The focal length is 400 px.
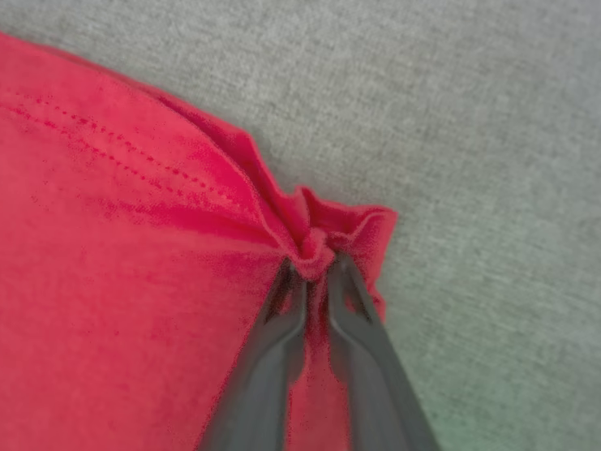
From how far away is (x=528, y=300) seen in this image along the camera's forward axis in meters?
0.097

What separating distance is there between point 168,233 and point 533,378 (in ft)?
0.327

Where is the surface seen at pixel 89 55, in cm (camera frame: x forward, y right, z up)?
(10.0, -5.2, 4.2)

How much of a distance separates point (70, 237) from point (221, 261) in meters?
0.039

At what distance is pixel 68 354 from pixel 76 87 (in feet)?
0.219

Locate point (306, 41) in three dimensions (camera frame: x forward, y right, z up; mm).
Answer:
(97, 1, 45)

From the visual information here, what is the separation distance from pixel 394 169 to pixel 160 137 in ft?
0.190

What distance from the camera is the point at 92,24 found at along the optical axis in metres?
0.099

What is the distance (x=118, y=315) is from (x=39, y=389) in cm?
2.7

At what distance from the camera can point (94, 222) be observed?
10.1cm

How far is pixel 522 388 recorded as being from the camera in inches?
3.82

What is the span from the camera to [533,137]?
0.321 feet

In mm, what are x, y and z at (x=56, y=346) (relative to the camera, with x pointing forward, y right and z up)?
(99, -61, -30)

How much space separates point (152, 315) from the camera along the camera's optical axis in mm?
100

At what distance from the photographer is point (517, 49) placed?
3.89 inches

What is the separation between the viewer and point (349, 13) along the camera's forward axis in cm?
9.8

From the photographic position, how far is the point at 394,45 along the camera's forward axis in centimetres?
9.8

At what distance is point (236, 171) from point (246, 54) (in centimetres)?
2.8
